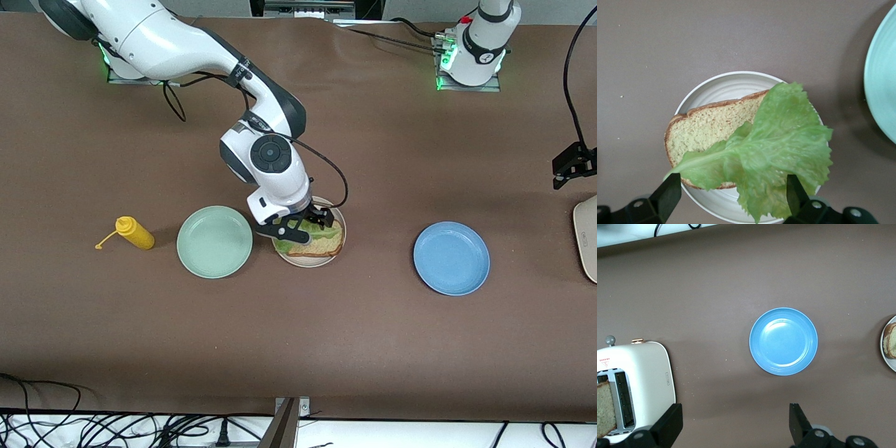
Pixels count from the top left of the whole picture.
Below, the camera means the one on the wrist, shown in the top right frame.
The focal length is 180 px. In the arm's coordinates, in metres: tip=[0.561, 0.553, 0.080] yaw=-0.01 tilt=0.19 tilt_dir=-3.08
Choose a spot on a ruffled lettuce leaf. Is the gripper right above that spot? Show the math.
Ruffled lettuce leaf: at (779, 149)
Spot straight below the gripper: (735, 178)
Gap right in the image ≈ 0.039 m
Gap up in the image ≈ 0.031 m
Image right, in the arm's axes = (cos(yaw), sin(yaw)) = (cos(-0.01), sin(-0.01)) = (1.000, -0.010)
Image up, in the arm's axes = (-sin(yaw), cos(yaw)) = (0.010, 1.000)
Move = gap right * image right + gap up * image up = 0.039 * (1.000, -0.010) + 0.031 * (0.010, 1.000) = (0.039, 0.031) m
New position = tip + move = (0.561, 0.553) + (0.039, 0.031) = (0.600, 0.584) m
Distance to move = sqrt(0.039^2 + 0.031^2) = 0.050 m
Lined up (within 0.02 m)? 0.050 >= 0.02, so no
